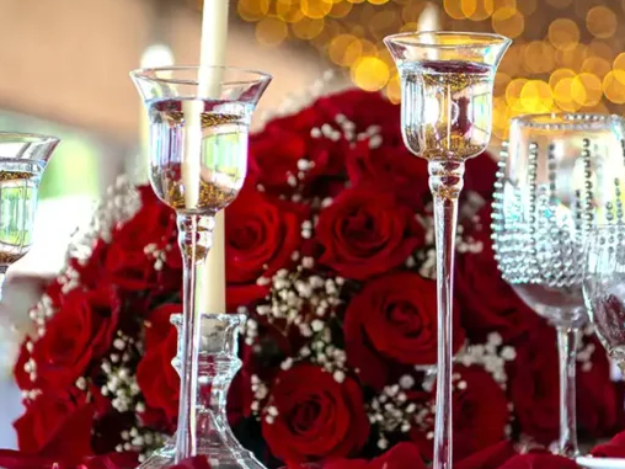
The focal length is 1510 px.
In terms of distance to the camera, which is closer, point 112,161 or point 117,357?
point 117,357

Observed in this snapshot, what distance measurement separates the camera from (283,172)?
4.07ft

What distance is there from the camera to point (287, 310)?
115 cm

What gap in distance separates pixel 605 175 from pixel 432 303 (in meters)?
0.16

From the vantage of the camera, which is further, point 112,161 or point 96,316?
point 112,161

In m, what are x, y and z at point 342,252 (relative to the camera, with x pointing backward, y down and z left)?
(-1.15, 0.01, -0.02)

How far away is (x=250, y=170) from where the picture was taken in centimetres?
124

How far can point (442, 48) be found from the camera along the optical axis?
0.95 metres

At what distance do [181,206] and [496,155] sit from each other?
64 cm

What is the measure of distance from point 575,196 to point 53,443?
42 cm

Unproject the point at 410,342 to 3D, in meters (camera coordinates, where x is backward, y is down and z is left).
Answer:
(-1.13, 0.08, -0.07)

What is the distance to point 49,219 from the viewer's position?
9651 millimetres

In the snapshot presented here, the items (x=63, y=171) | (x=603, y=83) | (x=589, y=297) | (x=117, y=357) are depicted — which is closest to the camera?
(x=589, y=297)

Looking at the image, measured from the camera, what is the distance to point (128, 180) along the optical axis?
132 centimetres

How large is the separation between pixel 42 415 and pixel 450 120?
45 centimetres

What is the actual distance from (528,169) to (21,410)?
173cm

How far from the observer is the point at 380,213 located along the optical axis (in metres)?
1.17

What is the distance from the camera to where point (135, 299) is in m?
1.21

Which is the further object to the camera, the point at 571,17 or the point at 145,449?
the point at 571,17

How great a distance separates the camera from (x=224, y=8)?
1.05 m

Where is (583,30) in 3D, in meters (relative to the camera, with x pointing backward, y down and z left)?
(-11.10, -1.52, -2.02)

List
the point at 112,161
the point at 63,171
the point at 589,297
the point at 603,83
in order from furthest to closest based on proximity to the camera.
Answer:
1. the point at 603,83
2. the point at 63,171
3. the point at 112,161
4. the point at 589,297

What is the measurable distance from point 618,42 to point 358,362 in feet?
34.7
